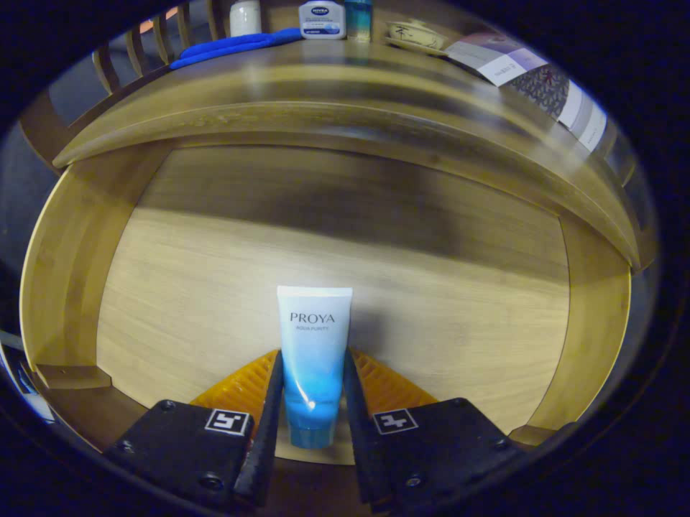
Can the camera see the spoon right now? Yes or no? No.
